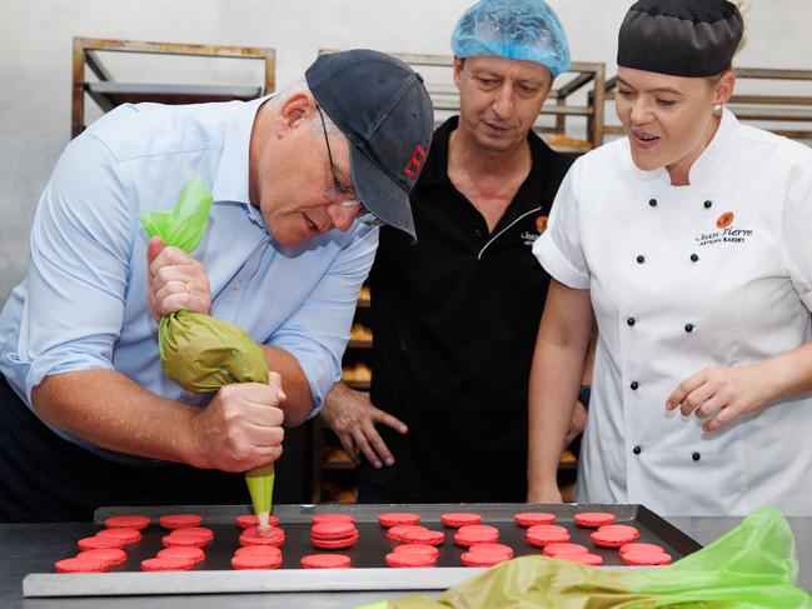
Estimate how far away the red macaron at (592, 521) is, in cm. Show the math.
Endpoints: (574, 520), (615, 520)
True span ≈ 6.7 cm
Span in the image = 615 - 574 = 41 px
Focal length ≈ 980 px
Depth = focal length * true span / span in the image = 980 * 6.7 / 41 = 160.1 cm
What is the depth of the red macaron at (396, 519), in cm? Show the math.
Endpoints: (378, 521), (420, 516)
True span ≈ 6.6 cm
Span in the image = sqrt((420 - 378)^2 + (521 - 516)^2) = 42 px
Depth = focal length * true span / span in the image = 980 * 6.6 / 42 = 154.0 cm
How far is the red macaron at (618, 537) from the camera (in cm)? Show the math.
Endpoints: (590, 536), (639, 536)
True span ≈ 7.4 cm
Span in the image = 639 - 590 = 49 px
Depth = focal length * true span / span in the image = 980 * 7.4 / 49 = 148.0 cm
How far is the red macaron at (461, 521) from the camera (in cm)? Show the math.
Endpoints: (441, 521), (481, 518)
True span ≈ 6.4 cm
Span in the image = sqrt((481 - 441)^2 + (521 - 518)^2) = 40 px
Depth = focal length * true span / span in the image = 980 * 6.4 / 40 = 156.8 cm
